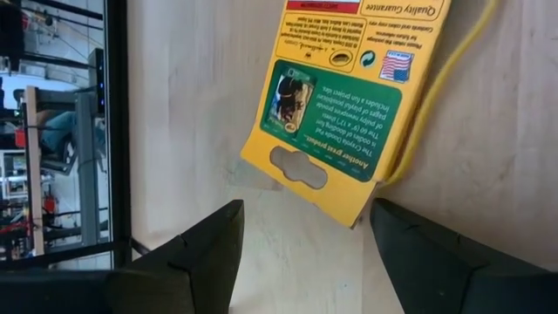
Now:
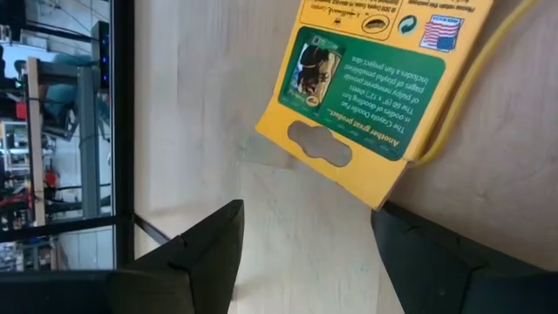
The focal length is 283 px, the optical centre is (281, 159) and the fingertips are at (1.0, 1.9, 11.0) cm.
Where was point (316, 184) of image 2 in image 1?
[299, 205]
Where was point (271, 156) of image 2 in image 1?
[258, 179]
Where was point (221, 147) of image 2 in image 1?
[210, 170]
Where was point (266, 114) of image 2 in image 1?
[250, 140]
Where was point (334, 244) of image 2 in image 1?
[319, 263]
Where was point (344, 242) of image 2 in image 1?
[328, 261]
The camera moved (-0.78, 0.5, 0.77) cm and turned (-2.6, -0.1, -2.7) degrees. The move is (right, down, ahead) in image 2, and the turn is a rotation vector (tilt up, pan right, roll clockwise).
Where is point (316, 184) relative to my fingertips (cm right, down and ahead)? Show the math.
Same point in image 1: (299, 205)
Lens distortion: small
Corrected for the turn = (299, 205) rotated by (2.6, 0.1, 2.7) degrees = (298, 193)
Shift in x = 298 - 316 = -18 px
Pixels from centre = 298 - 281 = 17 px
Depth = (focal length × move right - pixels from centre × move ahead) / shift = (283 × (-0.78) - 17 × 0.77) / (-18) = (-220.74 - 13.09) / (-18) = -233.83 / (-18) = 13.0 cm
Right of the camera = (x - centre x) × depth / focal length = (316 - 281) × 13.0 / 283 = 1.6 cm
Down from the camera = (y - centre y) × depth / focal length = (184 - 159) × 13.0 / 283 = 1.1 cm
From the fingertips = (right, down, depth) - fingertips = (1.6, 1.1, 13.0) - (1.0, 1.9, 11.0) = (0.6, -0.8, 2.0) cm
Between the fingers? no
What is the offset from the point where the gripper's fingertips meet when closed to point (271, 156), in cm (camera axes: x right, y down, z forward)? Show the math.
Same point in image 1: (258, 179)
Lens distortion: small
Corrected for the turn = (258, 179) rotated by (2.6, 0.1, 2.7) degrees = (258, 165)
Shift in x = 258 - 271 = -13 px
Pixels from centre = 258 - 281 = -23 px
Depth = (focal length × move right - pixels from centre × move ahead) / shift = (283 × (-0.78) - (-23) × 0.77) / (-13) = (-220.74 - (-17.71)) / (-13) = -203.03 / (-13) = 15.6 cm
Right of the camera = (x - centre x) × depth / focal length = (271 - 281) × 15.6 / 283 = -0.6 cm
Down from the camera = (y - centre y) × depth / focal length = (156 - 159) × 15.6 / 283 = -0.2 cm
From the fingertips = (right, down, depth) - fingertips = (-0.6, -0.2, 15.6) - (1.0, 1.9, 11.0) = (-1.6, -2.1, 4.6) cm
Between the fingers? no
